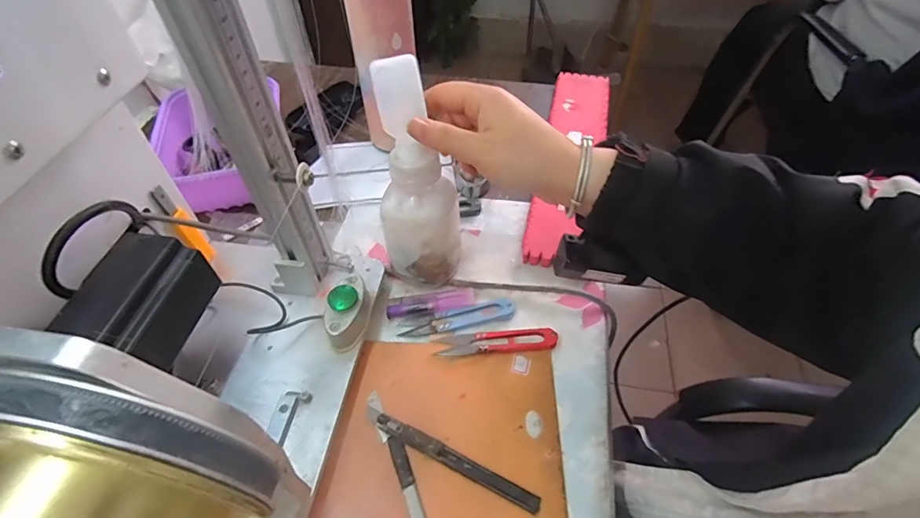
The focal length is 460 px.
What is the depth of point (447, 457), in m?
0.32
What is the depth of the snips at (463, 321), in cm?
39.7
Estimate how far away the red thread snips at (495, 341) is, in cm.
38.2
